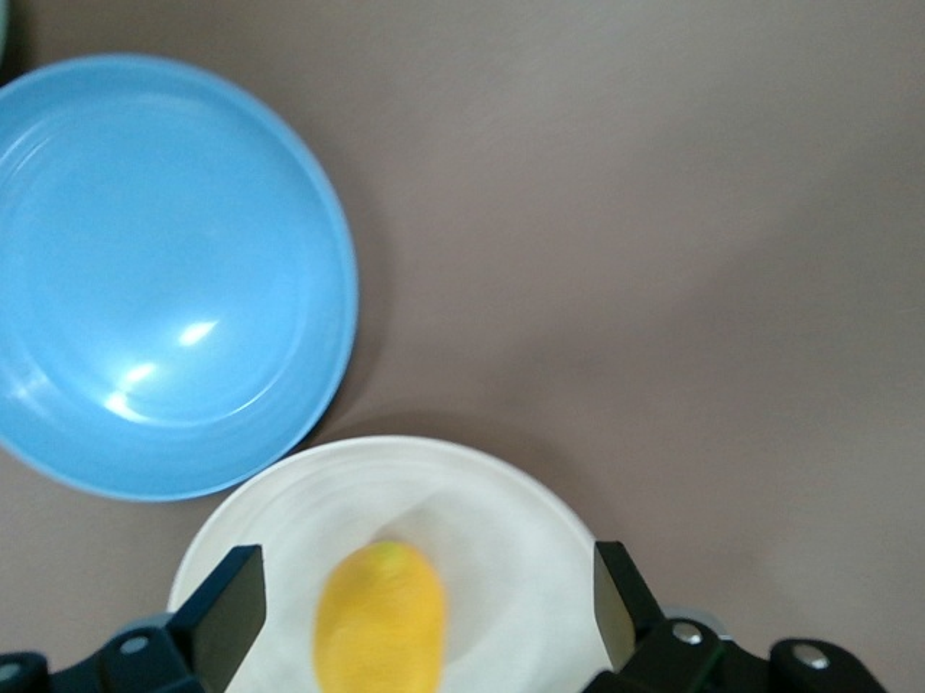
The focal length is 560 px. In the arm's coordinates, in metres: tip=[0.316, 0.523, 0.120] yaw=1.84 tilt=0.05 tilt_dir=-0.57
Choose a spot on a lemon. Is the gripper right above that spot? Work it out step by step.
Lemon: at (380, 624)
Where the gripper would land: (447, 451)
Gap right in the image ~ -0.028 m
Gap up in the image ~ -0.068 m
Image right, in the arm's axes = (cos(yaw), sin(yaw)) = (cos(1.84), sin(1.84)) = (-0.266, 0.964)
Image up, in the arm's axes = (-sin(yaw), cos(yaw)) = (-0.964, -0.266)
Move = gap right * image right + gap up * image up = -0.028 * (-0.266, 0.964) + (-0.068) * (-0.964, -0.266) = (0.073, -0.009) m
Target = tip + move = (0.316, 0.523) + (0.073, -0.009) = (0.389, 0.514) m
Distance to move = sqrt(0.073**2 + (-0.009)**2) = 0.074 m
Lined up (within 0.02 m)? 0.074 >= 0.02, so no
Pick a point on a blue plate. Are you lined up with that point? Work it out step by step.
Blue plate: at (178, 266)
Where the gripper would land: (447, 451)
Gap right in the image ~ -0.125 m
Gap up in the image ~ 0.084 m
Image right, in the arm's axes = (cos(yaw), sin(yaw)) = (cos(1.84), sin(1.84)) = (-0.266, 0.964)
Image up, in the arm's axes = (-sin(yaw), cos(yaw)) = (-0.964, -0.266)
Move = gap right * image right + gap up * image up = -0.125 * (-0.266, 0.964) + 0.084 * (-0.964, -0.266) = (-0.048, -0.143) m
Target = tip + move = (0.316, 0.523) + (-0.048, -0.143) = (0.268, 0.380) m
Distance to move = sqrt((-0.048)**2 + (-0.143)**2) = 0.151 m
Lined up (within 0.02 m)? 0.151 >= 0.02, so no
